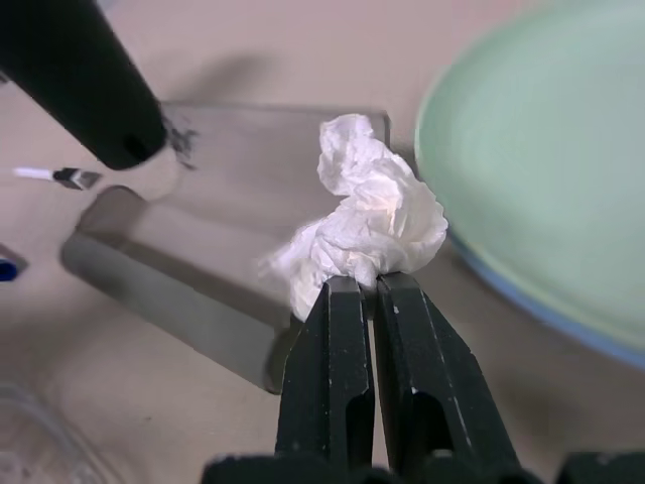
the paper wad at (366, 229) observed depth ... 10.2cm
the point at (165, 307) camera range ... 15.4cm
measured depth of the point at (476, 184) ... 15.9cm
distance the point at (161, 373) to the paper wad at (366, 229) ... 11.9cm
